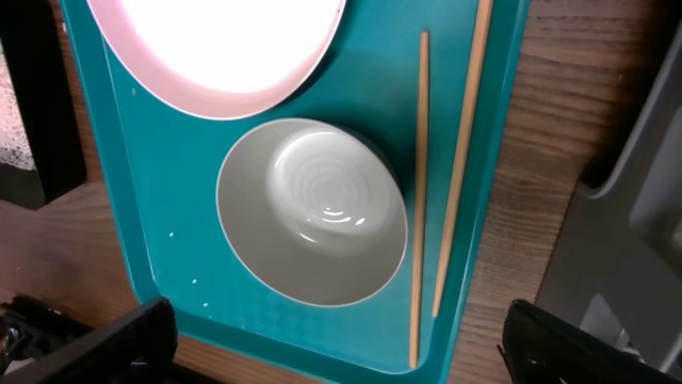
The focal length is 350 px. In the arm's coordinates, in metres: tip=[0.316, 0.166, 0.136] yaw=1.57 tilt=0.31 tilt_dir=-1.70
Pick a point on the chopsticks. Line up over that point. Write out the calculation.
Chopsticks: pixel (421, 192)
Spot straight below the gripper: (407, 166)
Error right in the image: about 0.011 m
Error up in the image: about -0.015 m
Image right, in the arm's axes = (cos(yaw), sin(yaw)) = (cos(1.57), sin(1.57)) = (0.001, 1.000)
Image up, in the arm's axes = (-sin(yaw), cos(yaw)) = (-1.000, 0.001)
Move = error right * image right + error up * image up = 0.011 * (0.001, 1.000) + (-0.015) * (-1.000, 0.001) = (0.015, 0.011) m
Target = tip + move = (0.316, 0.166) + (0.015, 0.011) = (0.331, 0.177) m
Distance to move = sqrt(0.015^2 + 0.011^2) = 0.019 m
Lined up to begin with (within 0.02 m)? 0.019 < 0.02, so yes
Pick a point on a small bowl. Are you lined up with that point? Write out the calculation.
Small bowl: pixel (314, 214)
Spot straight below the gripper: (407, 166)
Error right in the image: about -0.062 m
Error up in the image: about -0.042 m
Image right, in the arm's axes = (cos(yaw), sin(yaw)) = (cos(1.57), sin(1.57)) = (0.001, 1.000)
Image up, in the arm's axes = (-sin(yaw), cos(yaw)) = (-1.000, 0.001)
Move = error right * image right + error up * image up = -0.062 * (0.001, 1.000) + (-0.042) * (-1.000, 0.001) = (0.042, -0.062) m
Target = tip + move = (0.316, 0.166) + (0.042, -0.062) = (0.358, 0.104) m
Distance to move = sqrt(0.042^2 + (-0.062)^2) = 0.075 m
Lined up (within 0.02 m)? 0.075 >= 0.02, so no
